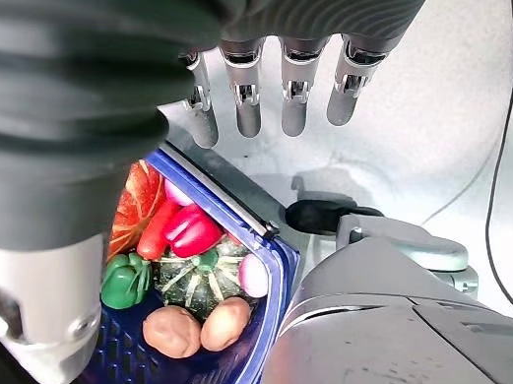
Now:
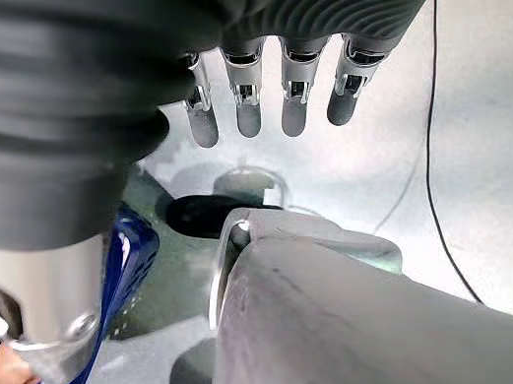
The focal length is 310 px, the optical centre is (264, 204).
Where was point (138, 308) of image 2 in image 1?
hidden
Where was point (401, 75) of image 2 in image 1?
[485, 70]
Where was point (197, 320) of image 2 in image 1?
hidden
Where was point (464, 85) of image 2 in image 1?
out of view
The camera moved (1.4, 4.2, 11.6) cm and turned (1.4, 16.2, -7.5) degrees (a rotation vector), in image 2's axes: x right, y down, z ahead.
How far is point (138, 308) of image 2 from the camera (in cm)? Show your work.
Same point in image 1: hidden, so can't triangulate
Depth ≈ 54.0 cm
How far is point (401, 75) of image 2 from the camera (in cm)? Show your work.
Same point in image 1: (485, 70)
Lens distortion: small
Corrected for the turn = (485, 70) rotated by (-1.4, -16.2, 7.5) degrees = (383, 117)
Shift in y = 117 - 75 = 42 px
Pixels from centre = 117 - 204 = -87 px
Depth = (focal length · move down - pixels from centre · move ahead) / shift = (310 · 4.2 - (-87) · 11.6) / 42 = (1302 - (-1009.2)) / 42 = 2311.2 / 42 = 55.0 cm
